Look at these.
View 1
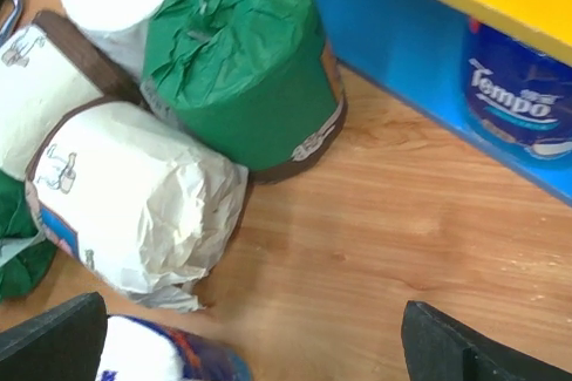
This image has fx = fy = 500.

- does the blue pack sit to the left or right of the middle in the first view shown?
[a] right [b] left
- [a] right
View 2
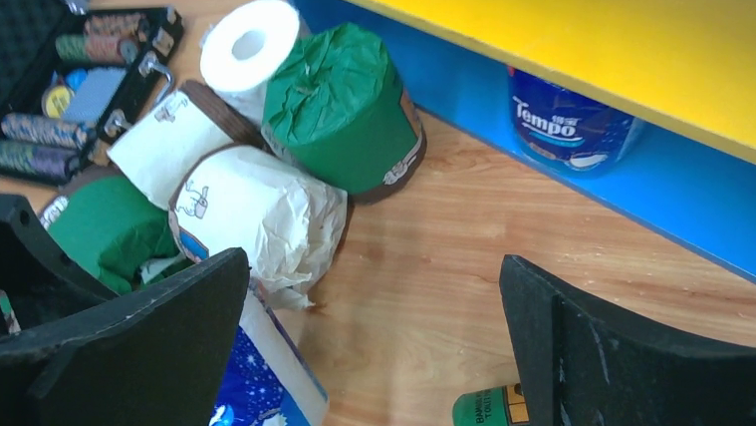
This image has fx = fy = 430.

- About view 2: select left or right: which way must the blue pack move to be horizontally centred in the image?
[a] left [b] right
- [a] left
